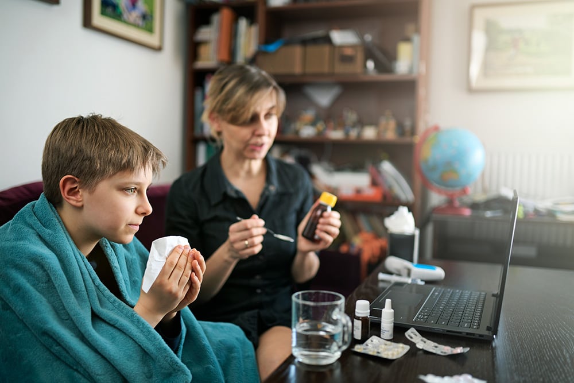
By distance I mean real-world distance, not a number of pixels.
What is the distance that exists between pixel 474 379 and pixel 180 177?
1131 mm

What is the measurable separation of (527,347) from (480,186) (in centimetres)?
216

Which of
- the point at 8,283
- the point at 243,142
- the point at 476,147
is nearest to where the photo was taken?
the point at 8,283

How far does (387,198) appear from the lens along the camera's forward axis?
2898mm

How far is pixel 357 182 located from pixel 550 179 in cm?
108

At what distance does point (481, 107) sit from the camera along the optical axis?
9.78ft

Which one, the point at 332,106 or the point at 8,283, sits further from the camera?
the point at 332,106

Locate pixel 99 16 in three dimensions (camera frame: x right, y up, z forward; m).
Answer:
(-0.90, 0.84, 2.40)

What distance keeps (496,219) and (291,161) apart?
123 cm

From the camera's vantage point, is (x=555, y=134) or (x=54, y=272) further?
(x=555, y=134)

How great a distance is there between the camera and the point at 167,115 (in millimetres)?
3125

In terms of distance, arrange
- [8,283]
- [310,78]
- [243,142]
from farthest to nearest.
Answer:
1. [310,78]
2. [243,142]
3. [8,283]

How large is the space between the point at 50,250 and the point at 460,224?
102 inches

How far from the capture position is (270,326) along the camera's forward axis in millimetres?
1471

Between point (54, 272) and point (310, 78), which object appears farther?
point (310, 78)

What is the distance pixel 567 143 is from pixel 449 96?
0.71 m

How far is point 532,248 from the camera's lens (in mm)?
2408

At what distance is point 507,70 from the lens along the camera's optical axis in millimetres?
2895

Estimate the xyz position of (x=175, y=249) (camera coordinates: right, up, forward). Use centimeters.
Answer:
(-20, -11, 92)

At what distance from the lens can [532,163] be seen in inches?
112

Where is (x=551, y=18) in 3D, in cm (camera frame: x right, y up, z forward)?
(147, 96, 278)

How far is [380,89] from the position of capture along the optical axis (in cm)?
315

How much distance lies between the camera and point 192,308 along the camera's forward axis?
1.49 m
